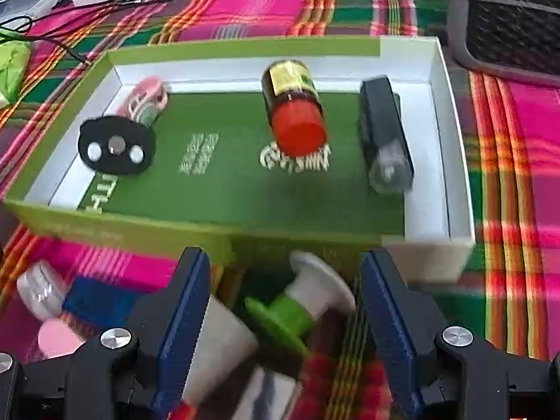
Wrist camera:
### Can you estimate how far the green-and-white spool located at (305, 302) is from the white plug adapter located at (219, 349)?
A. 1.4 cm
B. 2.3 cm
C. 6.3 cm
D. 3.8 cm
D.

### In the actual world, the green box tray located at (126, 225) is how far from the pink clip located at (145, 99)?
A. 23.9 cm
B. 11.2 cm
B.

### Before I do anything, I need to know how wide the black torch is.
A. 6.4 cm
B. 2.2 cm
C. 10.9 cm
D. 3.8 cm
B.

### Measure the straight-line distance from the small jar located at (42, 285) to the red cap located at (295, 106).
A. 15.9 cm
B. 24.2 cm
A.

